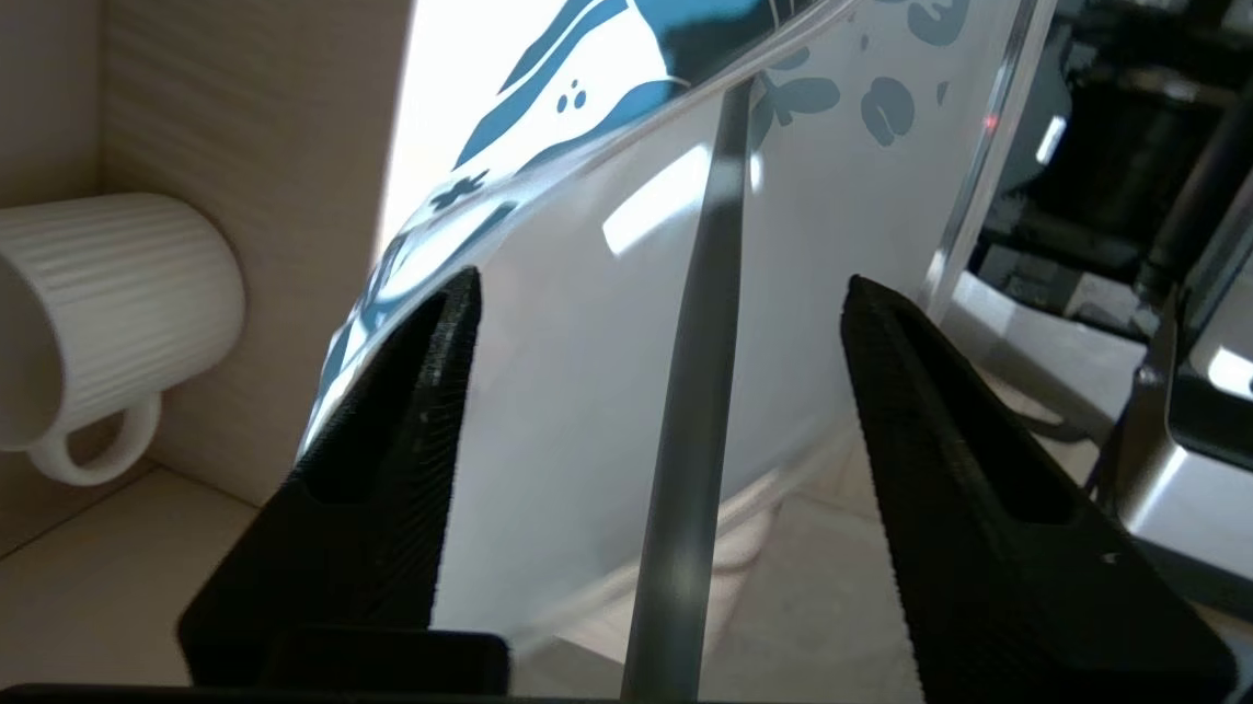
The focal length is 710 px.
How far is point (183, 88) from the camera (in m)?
0.313
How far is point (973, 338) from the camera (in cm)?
73.1
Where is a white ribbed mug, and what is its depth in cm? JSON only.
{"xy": [56, 313], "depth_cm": 24.8}
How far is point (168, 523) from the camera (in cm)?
35.4
